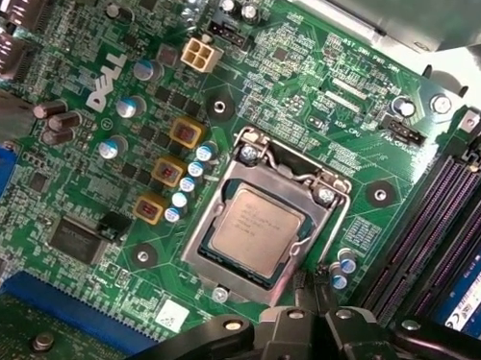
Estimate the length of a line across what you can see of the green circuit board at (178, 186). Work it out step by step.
Real size ≈ 15.8 cm
Edge pixels: (108, 313), (283, 0)
Size in pixels = √((283 - 108)² + (313 - 0)²) = 359 px
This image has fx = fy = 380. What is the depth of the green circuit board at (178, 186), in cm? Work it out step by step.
Depth = focal length × real size / size in pixels = 380 × 15.8 / 359 = 16.7 cm
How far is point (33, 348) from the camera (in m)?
0.144
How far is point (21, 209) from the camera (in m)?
0.166
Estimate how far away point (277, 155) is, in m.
0.156
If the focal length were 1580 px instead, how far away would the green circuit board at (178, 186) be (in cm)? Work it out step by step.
Depth = focal length × real size / size in pixels = 1580 × 15.8 / 359 = 69.5 cm
